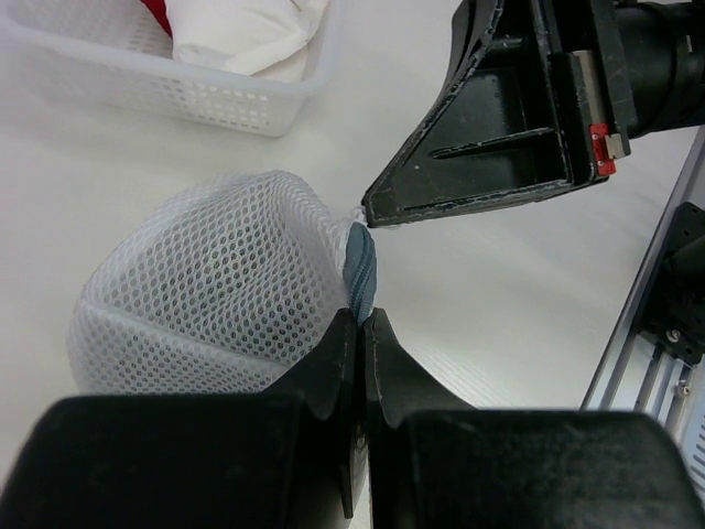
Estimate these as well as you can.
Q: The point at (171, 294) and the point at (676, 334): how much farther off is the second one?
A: Roughly 25.0 cm.
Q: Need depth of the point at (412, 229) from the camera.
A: Roughly 42.9 cm.
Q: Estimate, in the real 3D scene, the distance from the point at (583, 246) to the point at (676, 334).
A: Roughly 12.3 cm.
